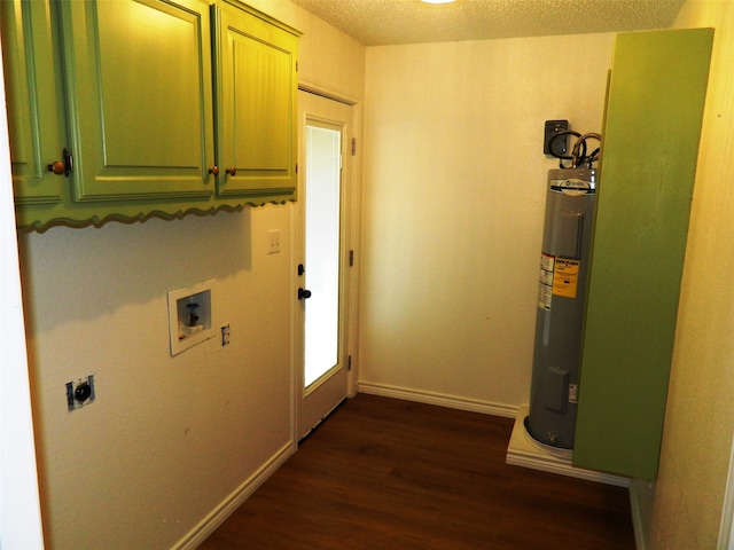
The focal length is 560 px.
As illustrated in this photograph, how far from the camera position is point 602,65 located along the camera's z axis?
3.18 metres

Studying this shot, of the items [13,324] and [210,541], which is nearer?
[13,324]

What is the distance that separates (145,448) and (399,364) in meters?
2.16

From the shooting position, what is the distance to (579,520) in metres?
2.64

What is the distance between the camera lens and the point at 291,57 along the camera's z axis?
2188 mm

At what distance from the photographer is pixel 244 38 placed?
1.87 metres

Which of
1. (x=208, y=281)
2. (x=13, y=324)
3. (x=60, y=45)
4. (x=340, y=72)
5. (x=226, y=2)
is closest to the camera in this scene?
(x=13, y=324)

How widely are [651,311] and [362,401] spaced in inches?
88.4

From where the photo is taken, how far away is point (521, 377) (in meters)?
3.65

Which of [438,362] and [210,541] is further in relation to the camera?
[438,362]

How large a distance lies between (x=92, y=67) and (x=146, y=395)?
120 cm

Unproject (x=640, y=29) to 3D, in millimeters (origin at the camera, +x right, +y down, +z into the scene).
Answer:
(1498, -1347, 3059)

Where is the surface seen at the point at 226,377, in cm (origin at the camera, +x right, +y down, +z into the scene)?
(-63, 46, 251)

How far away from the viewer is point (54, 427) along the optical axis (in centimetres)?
166

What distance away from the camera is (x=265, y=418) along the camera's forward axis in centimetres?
286

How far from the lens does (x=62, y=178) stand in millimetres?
1252

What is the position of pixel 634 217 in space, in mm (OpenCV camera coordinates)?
(993, -215, 2070)

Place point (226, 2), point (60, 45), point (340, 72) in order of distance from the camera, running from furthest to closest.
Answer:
1. point (340, 72)
2. point (226, 2)
3. point (60, 45)

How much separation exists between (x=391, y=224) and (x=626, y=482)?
6.73ft

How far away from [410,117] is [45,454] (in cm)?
280

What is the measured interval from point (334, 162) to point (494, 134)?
1.01m

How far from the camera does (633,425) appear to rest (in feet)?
7.30
